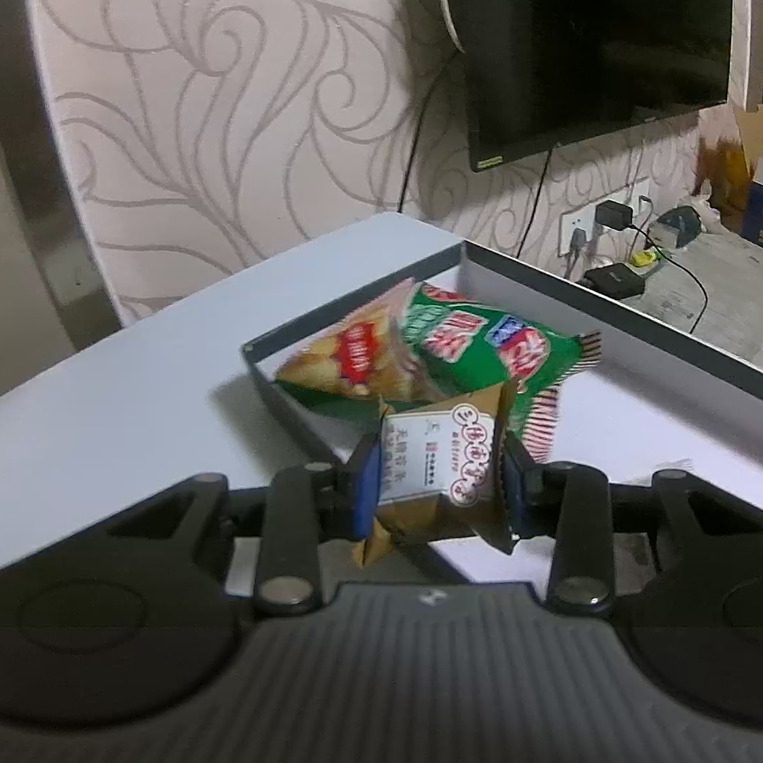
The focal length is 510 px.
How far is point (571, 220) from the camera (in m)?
0.917
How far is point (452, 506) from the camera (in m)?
0.126
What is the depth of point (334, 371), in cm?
21.8
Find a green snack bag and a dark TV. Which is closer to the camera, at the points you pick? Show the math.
Green snack bag: at (470, 347), depth ≈ 20.3 cm
Dark TV: at (591, 19), depth ≈ 62.3 cm
Comparison: 20.3 < 62.3
Closer to the camera: green snack bag
